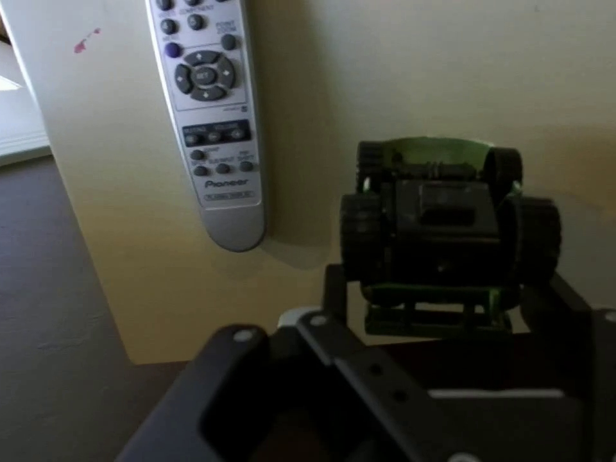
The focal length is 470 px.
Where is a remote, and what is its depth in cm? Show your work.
Position in the image: (199, 29)
Edge pixels: (174, 128), (257, 117)
Apparent size = √((257 - 174)² + (128 - 117)²) = 84 px
Real size ≈ 4.3 cm
Depth = focal length · real size / apparent size = 470 · 4.3 / 84 = 24.1 cm
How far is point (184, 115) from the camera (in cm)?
23.2
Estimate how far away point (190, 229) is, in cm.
28.0
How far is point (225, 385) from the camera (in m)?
0.096
